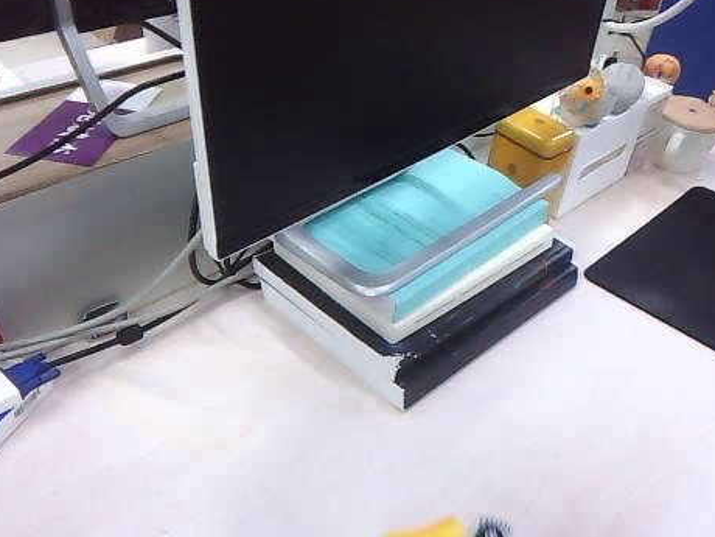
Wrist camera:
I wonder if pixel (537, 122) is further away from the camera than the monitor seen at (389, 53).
Yes
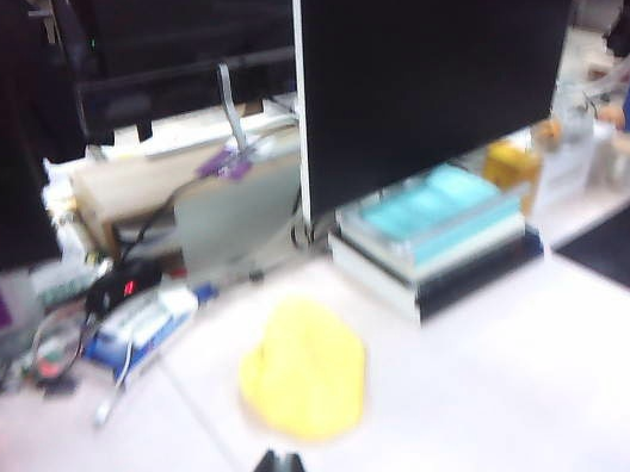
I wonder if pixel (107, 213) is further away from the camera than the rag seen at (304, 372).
Yes
